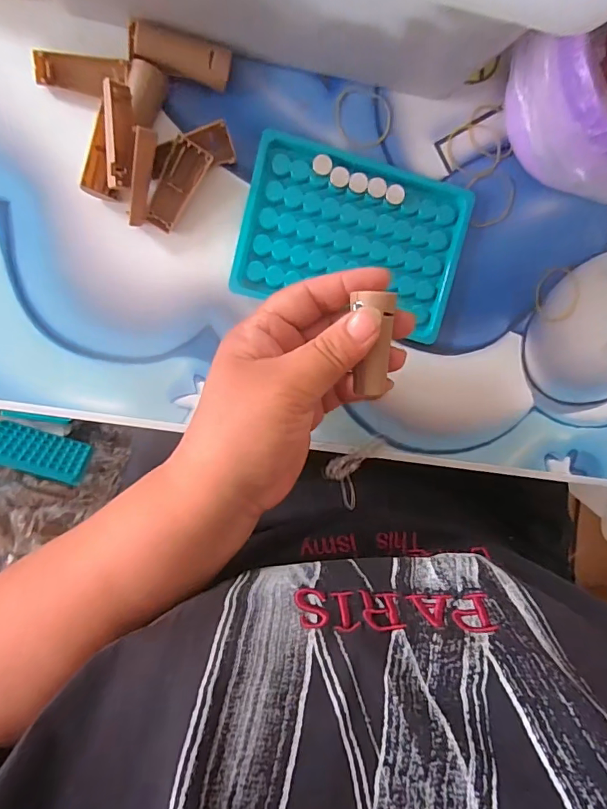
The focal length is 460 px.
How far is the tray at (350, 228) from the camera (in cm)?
27.7
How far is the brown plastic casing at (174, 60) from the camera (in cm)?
24.7
